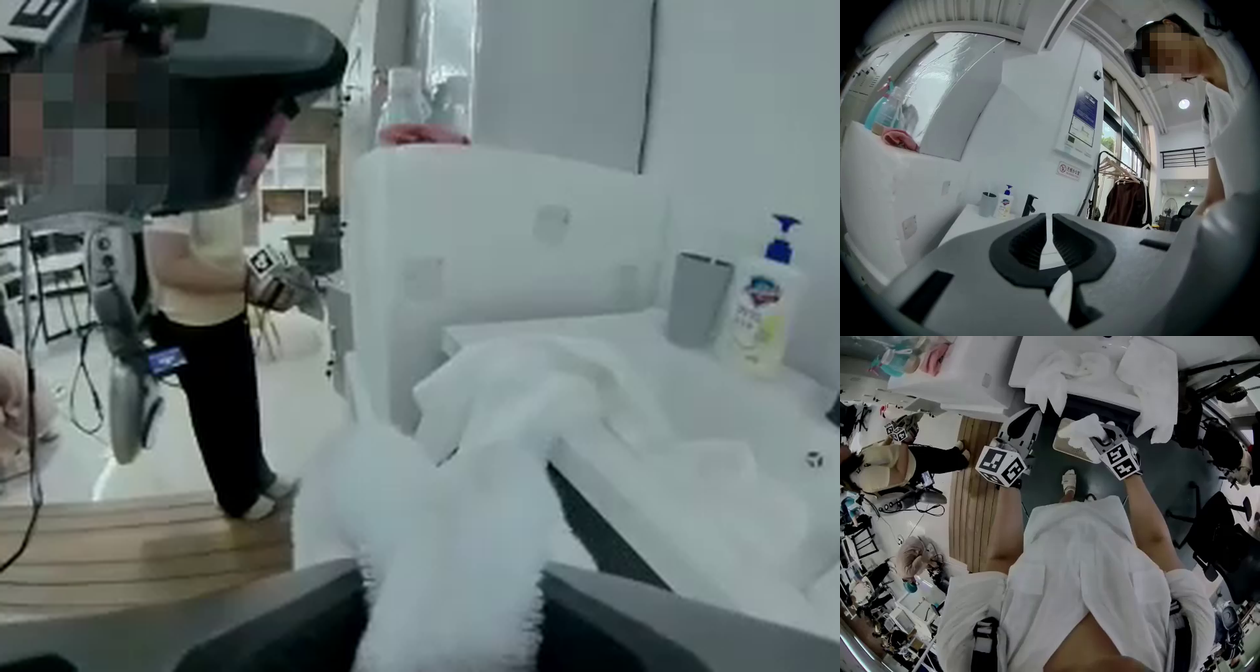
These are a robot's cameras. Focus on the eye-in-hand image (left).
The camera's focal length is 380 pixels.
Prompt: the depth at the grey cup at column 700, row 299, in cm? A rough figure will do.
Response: around 43 cm

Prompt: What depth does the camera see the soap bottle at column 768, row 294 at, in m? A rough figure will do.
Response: around 0.35 m

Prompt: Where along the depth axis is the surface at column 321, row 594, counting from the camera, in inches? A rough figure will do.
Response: around 3 in

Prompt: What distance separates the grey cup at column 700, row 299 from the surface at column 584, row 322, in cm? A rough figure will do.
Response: around 17 cm

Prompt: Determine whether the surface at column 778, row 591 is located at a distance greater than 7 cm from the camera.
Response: yes

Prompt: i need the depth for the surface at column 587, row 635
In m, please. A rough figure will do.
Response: around 0.06 m

